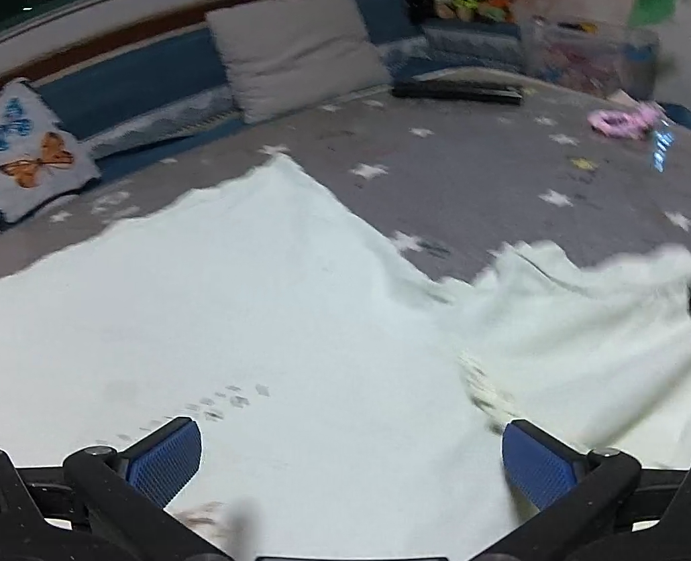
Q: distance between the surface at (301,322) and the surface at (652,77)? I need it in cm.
Somewhere around 162.8 centimetres.
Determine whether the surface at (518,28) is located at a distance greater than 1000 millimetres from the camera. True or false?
true
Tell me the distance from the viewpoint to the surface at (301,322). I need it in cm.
Estimated at 26.3 centimetres.
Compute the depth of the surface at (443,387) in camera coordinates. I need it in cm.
Roughly 20.5 centimetres.
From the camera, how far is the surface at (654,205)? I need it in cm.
31.8 centimetres.
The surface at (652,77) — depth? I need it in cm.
It's about 131.2 centimetres away.
